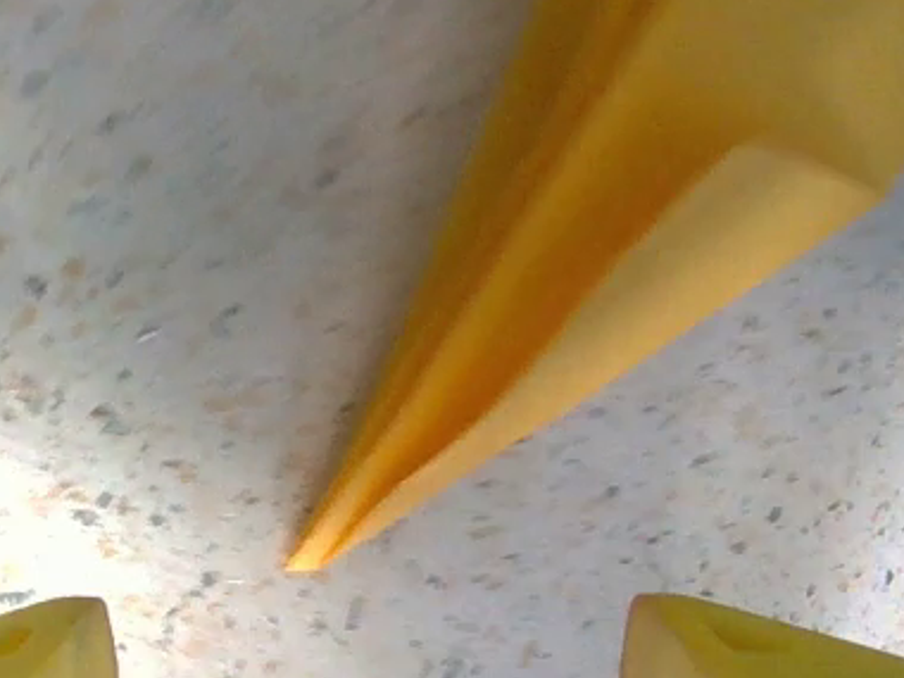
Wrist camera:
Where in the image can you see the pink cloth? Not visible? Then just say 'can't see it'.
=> can't see it
